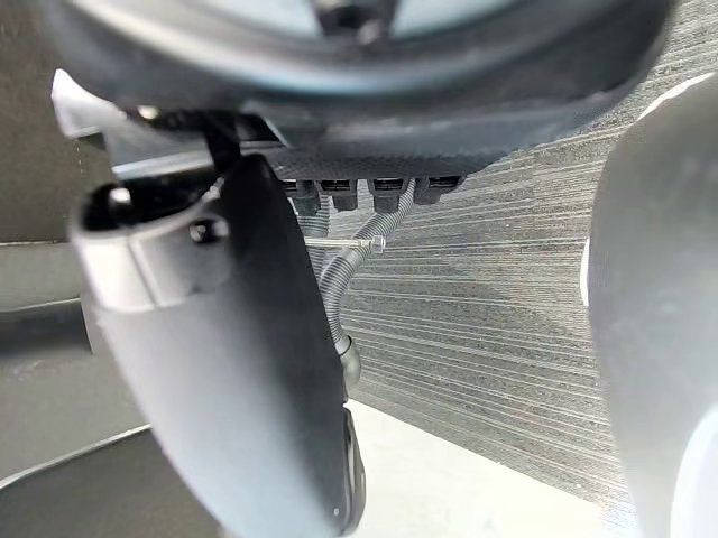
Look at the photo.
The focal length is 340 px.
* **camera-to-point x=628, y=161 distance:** 128 mm.
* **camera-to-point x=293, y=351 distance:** 63 mm.
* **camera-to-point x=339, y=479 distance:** 77 mm.
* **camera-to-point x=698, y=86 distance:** 113 mm.
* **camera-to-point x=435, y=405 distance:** 829 mm.
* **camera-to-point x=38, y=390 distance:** 156 mm.
